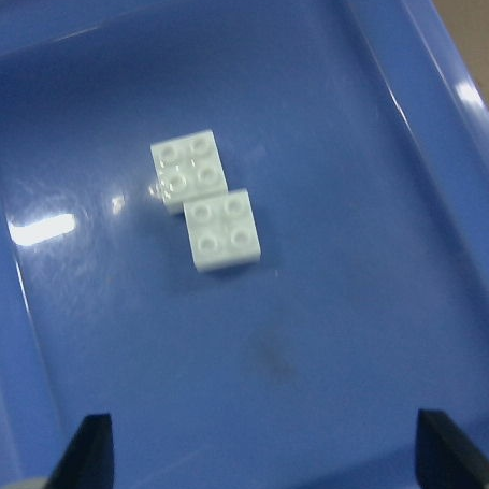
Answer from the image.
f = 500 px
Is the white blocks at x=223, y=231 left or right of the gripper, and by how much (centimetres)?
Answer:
1.3 cm left
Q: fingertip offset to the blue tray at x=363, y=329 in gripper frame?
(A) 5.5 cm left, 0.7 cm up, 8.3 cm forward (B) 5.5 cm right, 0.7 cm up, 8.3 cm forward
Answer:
B
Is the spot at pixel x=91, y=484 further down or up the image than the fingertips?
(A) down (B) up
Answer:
A
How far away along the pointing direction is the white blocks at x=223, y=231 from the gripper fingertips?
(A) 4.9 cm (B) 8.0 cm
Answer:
B
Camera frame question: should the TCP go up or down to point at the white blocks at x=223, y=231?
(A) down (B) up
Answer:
B
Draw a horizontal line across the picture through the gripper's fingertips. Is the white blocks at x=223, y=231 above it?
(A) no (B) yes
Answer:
B
